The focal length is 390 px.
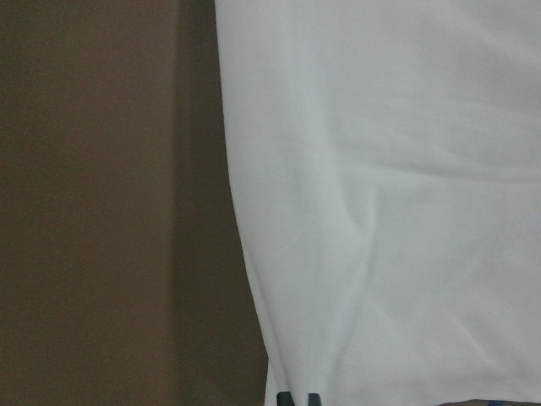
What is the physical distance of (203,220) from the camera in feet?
0.638

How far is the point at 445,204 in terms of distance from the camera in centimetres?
22.9

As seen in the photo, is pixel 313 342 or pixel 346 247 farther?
pixel 346 247

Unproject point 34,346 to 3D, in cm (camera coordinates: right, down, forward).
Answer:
(-10.7, 6.4, 17.7)

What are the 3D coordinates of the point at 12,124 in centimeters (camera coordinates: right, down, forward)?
(-11.4, -3.6, 17.3)

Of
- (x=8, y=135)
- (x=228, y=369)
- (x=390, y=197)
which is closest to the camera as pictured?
(x=8, y=135)

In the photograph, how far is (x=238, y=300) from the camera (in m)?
0.200

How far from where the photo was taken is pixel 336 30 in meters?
0.204

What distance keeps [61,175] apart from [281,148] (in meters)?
0.104

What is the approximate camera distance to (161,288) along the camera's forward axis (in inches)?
7.48

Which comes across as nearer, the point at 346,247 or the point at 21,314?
the point at 21,314

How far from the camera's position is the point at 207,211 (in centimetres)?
19.5

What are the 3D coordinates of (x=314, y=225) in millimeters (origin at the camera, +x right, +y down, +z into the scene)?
(23, 11, 206)

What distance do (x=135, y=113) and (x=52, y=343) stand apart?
112 millimetres

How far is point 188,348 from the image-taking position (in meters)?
0.193

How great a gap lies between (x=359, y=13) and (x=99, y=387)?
0.225 m

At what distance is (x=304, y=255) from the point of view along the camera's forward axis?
0.202 m

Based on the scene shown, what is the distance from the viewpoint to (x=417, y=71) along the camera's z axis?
0.705 feet

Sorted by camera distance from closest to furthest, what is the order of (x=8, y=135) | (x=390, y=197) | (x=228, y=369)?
(x=8, y=135), (x=228, y=369), (x=390, y=197)

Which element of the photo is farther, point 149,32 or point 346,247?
point 346,247

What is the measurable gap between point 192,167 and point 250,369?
0.107 meters

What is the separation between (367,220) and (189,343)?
0.113m

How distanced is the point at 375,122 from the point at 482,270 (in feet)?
0.374
